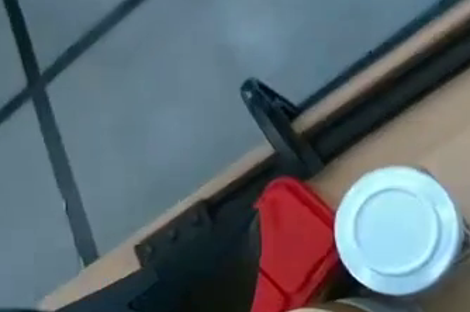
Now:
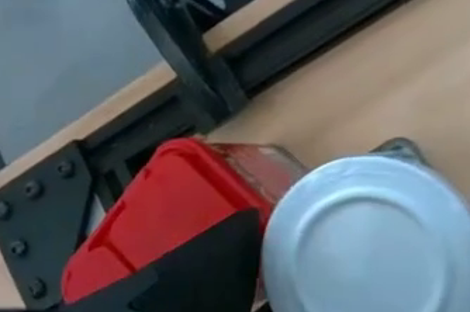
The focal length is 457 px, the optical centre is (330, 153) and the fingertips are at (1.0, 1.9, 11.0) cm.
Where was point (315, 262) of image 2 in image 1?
[363, 231]
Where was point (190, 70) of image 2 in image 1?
[284, 146]
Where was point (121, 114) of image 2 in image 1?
[234, 180]
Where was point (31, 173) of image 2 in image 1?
[171, 224]
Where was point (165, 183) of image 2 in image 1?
[277, 206]
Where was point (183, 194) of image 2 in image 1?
[287, 211]
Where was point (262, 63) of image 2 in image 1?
[330, 141]
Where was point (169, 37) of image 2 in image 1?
[271, 123]
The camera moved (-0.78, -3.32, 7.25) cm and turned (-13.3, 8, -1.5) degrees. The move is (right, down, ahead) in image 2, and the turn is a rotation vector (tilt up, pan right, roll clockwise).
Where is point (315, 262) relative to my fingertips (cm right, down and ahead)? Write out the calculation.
Same point in image 1: (363, 231)
Lens distortion: small
With the camera's turn undone = (363, 231) rotated by (13.3, -8, 1.5) degrees = (298, 124)
Disparity in y = 124 - 262 = -138 px
Pixels from centre = 124 - 153 = -29 px
Depth = (focal length * move down - pixels from centre * move ahead) / disparity = (457 * (-3.32) - (-29) * 7.25) / (-138) = (-1517.24 - (-210.25)) / (-138) = -1306.99 / (-138) = 9.5 cm
Right of the camera = (x - centre x) * depth / focal length = (315 - 330) * 9.5 / 457 = -0.3 cm
Down from the camera = (y - centre y) * depth / focal length = (262 - 153) * 9.5 / 457 = 2.3 cm
Offset = (right, down, depth) - fingertips = (-0.3, 2.3, 9.5) - (1.0, 1.9, 11.0) = (-1.3, 0.4, -1.5) cm
Between the fingers? yes
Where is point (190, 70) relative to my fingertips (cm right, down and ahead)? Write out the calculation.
Same point in image 1: (284, 146)
Lens distortion: small
With the camera's turn undone = (284, 146) rotated by (13.3, -8, 1.5) degrees = (217, 34)
Disparity in y = 34 - 70 = -36 px
Pixels from centre = 34 - 153 = -119 px
Depth = (focal length * move down - pixels from centre * move ahead) / disparity = (457 * (-3.32) - (-119) * 7.25) / (-36) = (-1517.24 - (-862.75)) / (-36) = -654.49 / (-36) = 18.2 cm
Right of the camera = (x - centre x) * depth / focal length = (190 - 330) * 18.2 / 457 = -5.6 cm
Down from the camera = (y - centre y) * depth / focal length = (70 - 153) * 18.2 / 457 = -3.3 cm
Offset = (right, down, depth) - fingertips = (-5.6, -3.3, 18.2) - (1.0, 1.9, 11.0) = (-6.6, -5.2, 7.2) cm
Between the fingers? no
